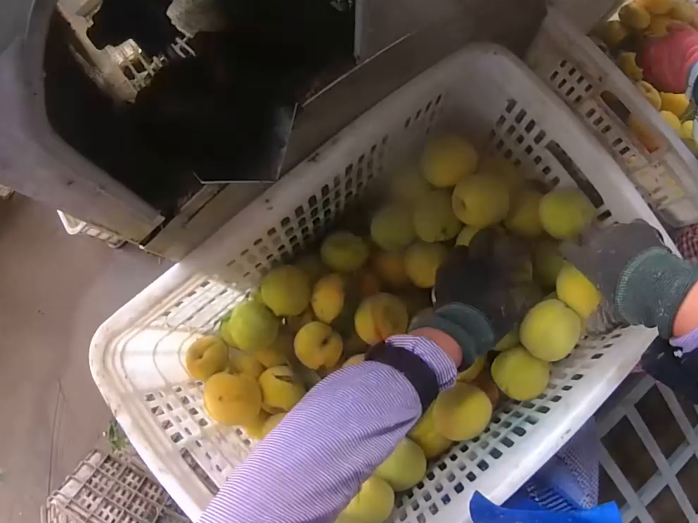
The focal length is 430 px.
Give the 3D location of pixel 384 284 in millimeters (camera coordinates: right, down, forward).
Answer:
(46, 30, 559)

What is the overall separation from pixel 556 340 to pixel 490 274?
0.093m

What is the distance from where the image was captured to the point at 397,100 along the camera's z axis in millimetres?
389

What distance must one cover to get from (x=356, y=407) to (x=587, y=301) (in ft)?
0.887

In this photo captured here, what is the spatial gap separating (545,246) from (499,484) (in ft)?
0.912

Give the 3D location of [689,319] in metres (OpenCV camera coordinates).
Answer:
(0.237, 0.035, 0.230)

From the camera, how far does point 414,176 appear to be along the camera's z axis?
51.5cm

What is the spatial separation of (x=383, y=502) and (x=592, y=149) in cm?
43.0

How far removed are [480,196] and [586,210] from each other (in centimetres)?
11.8

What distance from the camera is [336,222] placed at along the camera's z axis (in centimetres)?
55.5

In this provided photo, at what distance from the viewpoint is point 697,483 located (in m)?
1.069

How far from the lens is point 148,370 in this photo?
0.418m

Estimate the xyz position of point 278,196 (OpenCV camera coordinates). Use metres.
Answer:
(-0.061, -0.056, 0.364)

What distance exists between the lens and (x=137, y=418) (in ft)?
1.093

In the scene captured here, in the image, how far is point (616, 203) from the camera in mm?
383

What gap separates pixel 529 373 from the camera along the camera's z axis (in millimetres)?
410

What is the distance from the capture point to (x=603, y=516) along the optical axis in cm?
27.8

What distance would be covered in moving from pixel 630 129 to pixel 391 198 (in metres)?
0.320
